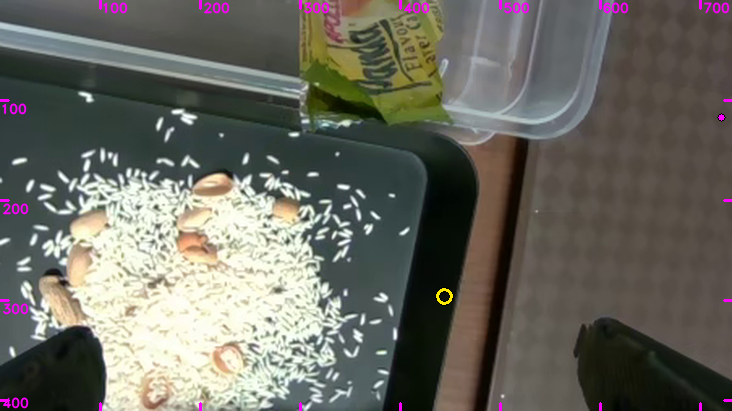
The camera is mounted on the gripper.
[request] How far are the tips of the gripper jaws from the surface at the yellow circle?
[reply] approx. 0.176m
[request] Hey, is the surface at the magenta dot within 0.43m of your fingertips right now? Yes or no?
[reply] yes
